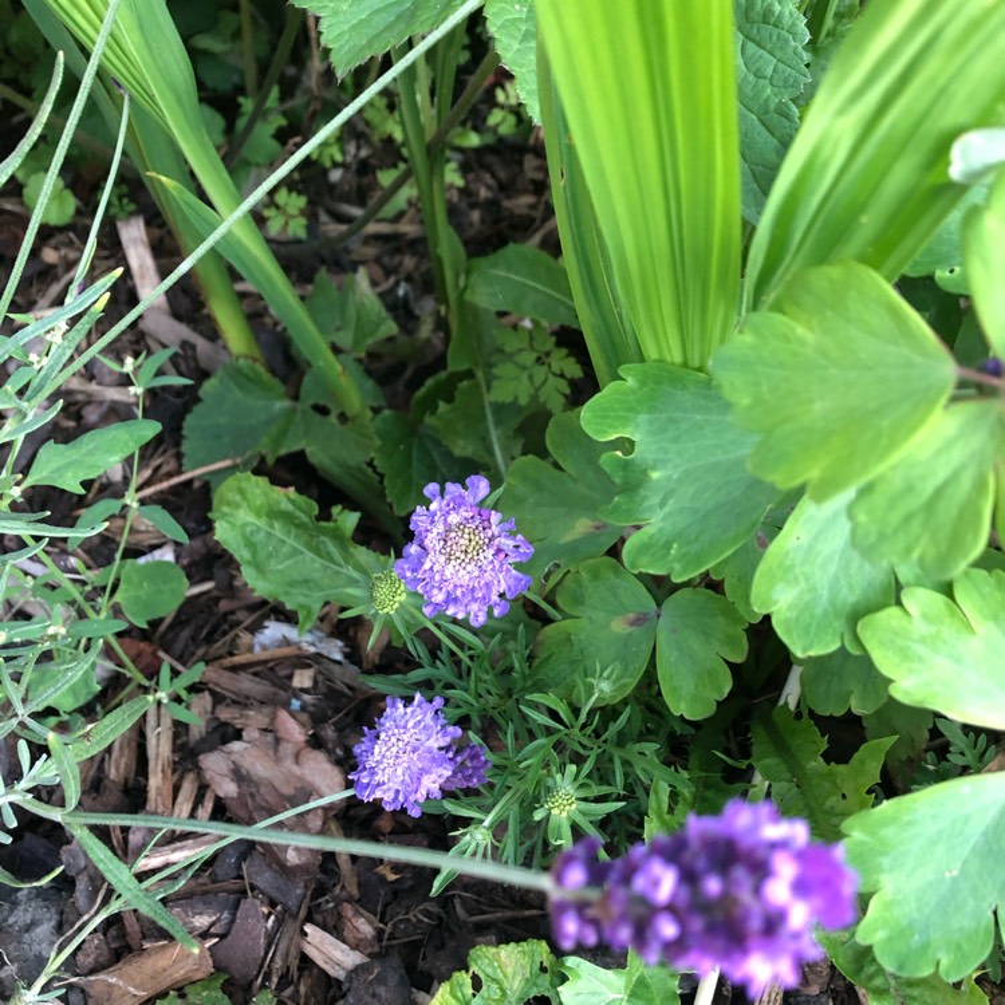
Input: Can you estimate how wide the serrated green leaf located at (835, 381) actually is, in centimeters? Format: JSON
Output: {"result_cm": 4.3}
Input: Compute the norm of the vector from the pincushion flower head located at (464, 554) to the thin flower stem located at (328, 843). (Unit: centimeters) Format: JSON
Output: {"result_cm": 11.8}
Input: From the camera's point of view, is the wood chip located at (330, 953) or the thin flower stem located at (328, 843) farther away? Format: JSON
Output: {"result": "wood chip"}
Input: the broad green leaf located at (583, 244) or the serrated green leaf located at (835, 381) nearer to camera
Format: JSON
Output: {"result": "serrated green leaf"}
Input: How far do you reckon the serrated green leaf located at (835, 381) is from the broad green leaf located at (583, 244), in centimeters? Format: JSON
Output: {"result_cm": 9.9}
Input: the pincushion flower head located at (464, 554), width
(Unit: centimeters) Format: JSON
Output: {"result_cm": 4.1}
